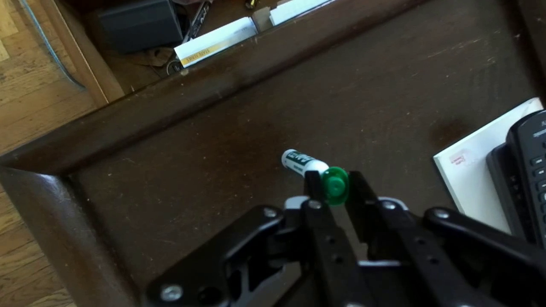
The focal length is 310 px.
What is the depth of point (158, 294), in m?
0.080
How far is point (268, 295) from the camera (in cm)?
29.6
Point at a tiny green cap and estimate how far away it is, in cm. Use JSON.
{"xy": [334, 177], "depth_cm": 16.2}
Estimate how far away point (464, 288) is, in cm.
7.5
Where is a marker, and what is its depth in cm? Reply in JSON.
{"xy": [336, 196], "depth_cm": 16.3}
